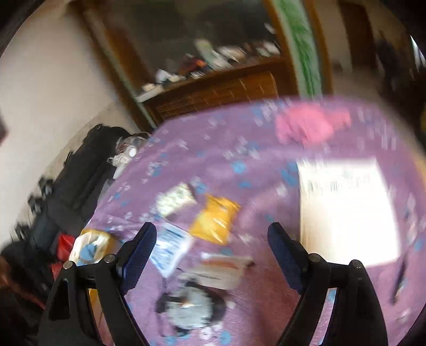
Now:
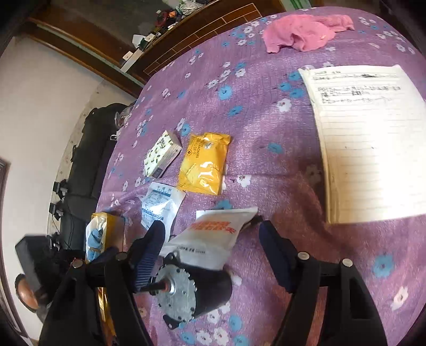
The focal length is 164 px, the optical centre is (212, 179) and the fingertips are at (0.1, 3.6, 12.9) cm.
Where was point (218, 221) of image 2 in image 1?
[226, 261]
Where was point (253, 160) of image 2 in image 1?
[253, 225]
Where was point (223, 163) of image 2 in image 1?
[231, 223]
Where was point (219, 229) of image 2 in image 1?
[228, 266]
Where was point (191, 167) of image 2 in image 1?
[208, 220]
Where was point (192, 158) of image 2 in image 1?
[209, 214]
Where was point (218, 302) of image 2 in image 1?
[212, 321]
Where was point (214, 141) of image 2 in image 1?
[227, 206]
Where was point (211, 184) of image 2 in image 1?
[220, 236]
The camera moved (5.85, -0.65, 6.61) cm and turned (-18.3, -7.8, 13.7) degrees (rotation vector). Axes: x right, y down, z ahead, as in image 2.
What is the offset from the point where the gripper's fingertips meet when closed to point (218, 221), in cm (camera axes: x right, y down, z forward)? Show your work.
In image 1: (226, 261)
Lens distortion: too large to triangulate
Estimated depth ≈ 14.8 cm
Right of the camera = (x − centre x) × depth / focal length = (218 − 212) × 14.8 / 164 = 0.5 cm
Down from the camera = (y − centre y) × depth / focal length = (221 − 179) × 14.8 / 164 = 3.8 cm
From the fingertips = (right, down, depth) − fingertips = (0.5, 3.8, 14.8) − (0.1, 3.6, 12.9) = (0.4, 0.2, 1.9) cm
Between the fingers? no
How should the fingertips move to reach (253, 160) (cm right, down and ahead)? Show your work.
In image 1: (253, 225)
Lens distortion: too large to triangulate
Estimated depth ≈ 17.1 cm
Right of the camera = (x − centre x) × depth / focal length = (253 − 212) × 17.1 / 164 = 4.3 cm
Down from the camera = (y − centre y) × depth / focal length = (160 − 179) × 17.1 / 164 = -2.0 cm
From the fingertips = (right, down, depth) − fingertips = (4.3, -2.0, 17.1) − (0.1, 3.6, 12.9) = (4.2, -5.6, 4.2) cm
Between the fingers? no
